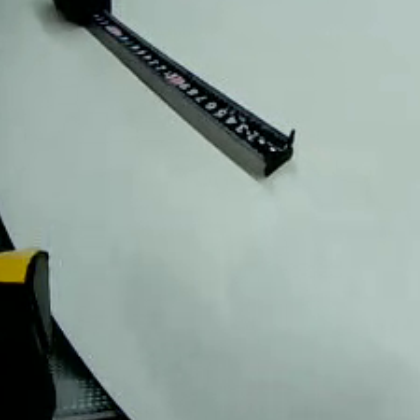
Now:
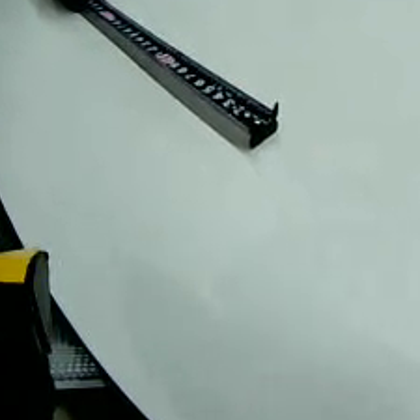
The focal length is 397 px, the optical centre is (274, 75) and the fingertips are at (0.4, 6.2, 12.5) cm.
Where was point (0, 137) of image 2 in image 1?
[2, 156]
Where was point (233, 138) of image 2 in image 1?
[247, 166]
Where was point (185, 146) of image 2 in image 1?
[195, 171]
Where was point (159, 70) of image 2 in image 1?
[168, 90]
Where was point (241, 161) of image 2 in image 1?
[255, 188]
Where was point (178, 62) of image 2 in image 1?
[188, 83]
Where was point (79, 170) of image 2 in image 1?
[85, 194]
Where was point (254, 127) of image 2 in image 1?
[270, 155]
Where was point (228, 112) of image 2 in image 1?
[242, 138]
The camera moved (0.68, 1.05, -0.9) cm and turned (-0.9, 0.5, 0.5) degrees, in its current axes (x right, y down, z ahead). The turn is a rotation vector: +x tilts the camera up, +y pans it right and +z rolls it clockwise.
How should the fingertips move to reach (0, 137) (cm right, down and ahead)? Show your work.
Same point in image 1: (2, 156)
Lens distortion: too large to triangulate
Depth ~ 23.6 cm
Right of the camera ~ -19.9 cm
Down from the camera ~ 4.5 cm
From the fingertips = (right, down, depth) - fingertips = (-19.9, 4.5, 23.6) - (0.4, 6.2, 12.5) = (-20.3, -1.7, 11.1) cm
Between the fingers? no
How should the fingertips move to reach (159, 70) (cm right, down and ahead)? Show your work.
Same point in image 1: (168, 90)
Lens distortion: small
With the camera's turn undone = (168, 90) rotated by (0.9, -0.5, -0.5) degrees = (164, 85)
Shift in y = 85 - 70 = 15 px
Pixels from centre = 85 - 75 = 10 px
Depth = (focal length * move down - pixels from centre * move ahead) / shift = (397 * 1.05 - 10 * (-0.9)) / 15 = (416.85 - (-9)) / 15 = 425.85 / 15 = 28.4 cm
Right of the camera ~ -8.5 cm
Down from the camera ~ -0.4 cm
From the fingertips = (right, down, depth) - fingertips = (-8.5, -0.4, 28.4) - (0.4, 6.2, 12.5) = (-8.9, -6.6, 15.9) cm
Between the fingers? no
